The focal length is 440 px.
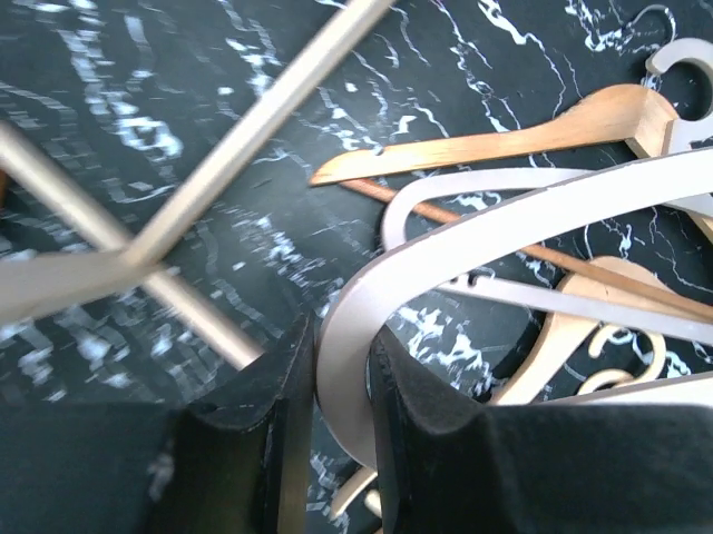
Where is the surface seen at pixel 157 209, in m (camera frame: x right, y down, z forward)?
(-0.138, -0.044, 0.314)

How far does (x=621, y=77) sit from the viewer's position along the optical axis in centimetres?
34.3

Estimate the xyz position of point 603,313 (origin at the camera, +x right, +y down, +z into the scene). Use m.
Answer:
(0.196, 0.033, 0.333)

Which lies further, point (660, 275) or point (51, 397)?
point (660, 275)

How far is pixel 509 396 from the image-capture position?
331 mm

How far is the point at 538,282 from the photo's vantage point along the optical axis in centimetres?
35.3

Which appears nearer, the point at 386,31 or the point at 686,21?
the point at 386,31

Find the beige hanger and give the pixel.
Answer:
(468, 228)

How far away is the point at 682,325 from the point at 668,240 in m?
0.071

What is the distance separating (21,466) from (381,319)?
101 millimetres

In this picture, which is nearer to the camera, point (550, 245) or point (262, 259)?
point (262, 259)

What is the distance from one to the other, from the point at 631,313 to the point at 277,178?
11.44 inches

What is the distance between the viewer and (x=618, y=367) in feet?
1.209

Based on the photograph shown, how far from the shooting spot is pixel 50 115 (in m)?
0.300

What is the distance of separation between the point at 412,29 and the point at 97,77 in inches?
8.96

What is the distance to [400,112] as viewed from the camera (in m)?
0.326

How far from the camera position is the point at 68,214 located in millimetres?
286

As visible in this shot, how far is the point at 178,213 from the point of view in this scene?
274 millimetres
